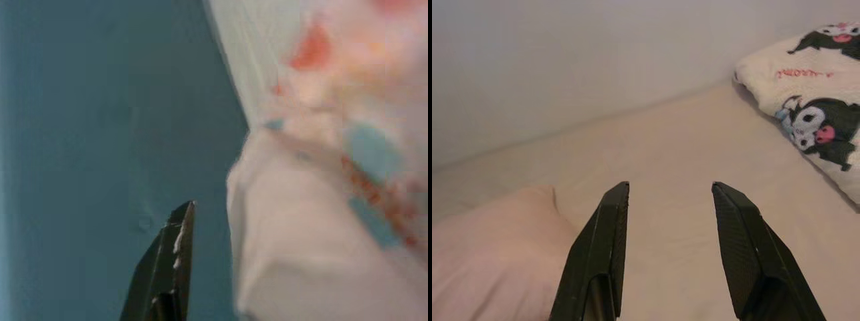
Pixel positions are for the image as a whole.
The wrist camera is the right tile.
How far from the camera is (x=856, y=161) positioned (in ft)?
1.49

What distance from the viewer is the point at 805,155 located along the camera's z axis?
0.58 meters

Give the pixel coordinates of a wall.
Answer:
(565, 54)

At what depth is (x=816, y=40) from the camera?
0.76 m

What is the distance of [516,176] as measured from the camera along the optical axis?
85.0 cm

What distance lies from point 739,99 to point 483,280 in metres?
0.78

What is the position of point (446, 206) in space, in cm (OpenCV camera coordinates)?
(-61.4, 15.3, 83.5)

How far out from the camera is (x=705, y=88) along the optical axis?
947 millimetres

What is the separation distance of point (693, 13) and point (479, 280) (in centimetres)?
84.7

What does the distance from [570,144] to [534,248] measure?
20.12 inches

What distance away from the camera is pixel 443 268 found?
1.375 feet

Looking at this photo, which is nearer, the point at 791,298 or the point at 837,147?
the point at 791,298

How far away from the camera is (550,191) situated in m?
0.71

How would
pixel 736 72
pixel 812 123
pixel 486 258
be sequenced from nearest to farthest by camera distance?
pixel 486 258, pixel 812 123, pixel 736 72

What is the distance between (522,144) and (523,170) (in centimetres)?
18.8

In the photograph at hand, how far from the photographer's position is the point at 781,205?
0.50 meters

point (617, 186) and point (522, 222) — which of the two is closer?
point (617, 186)

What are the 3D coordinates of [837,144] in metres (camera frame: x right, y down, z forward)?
(0.359, -0.022, 0.502)
